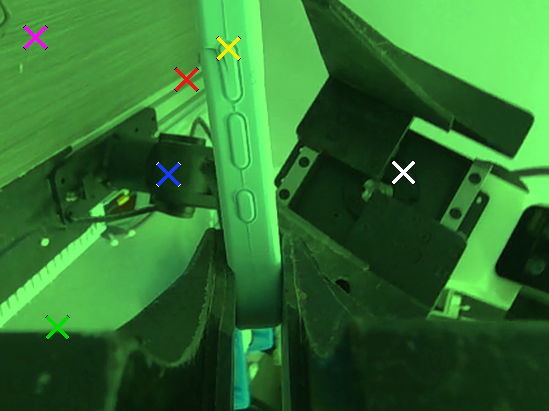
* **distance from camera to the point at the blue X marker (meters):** 0.537
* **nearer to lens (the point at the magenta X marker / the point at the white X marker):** point at the white X marker
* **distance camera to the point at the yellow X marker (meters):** 0.099
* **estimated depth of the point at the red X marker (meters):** 0.761
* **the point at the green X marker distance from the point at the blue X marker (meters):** 0.513
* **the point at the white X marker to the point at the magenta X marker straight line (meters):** 0.381
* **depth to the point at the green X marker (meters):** 0.034
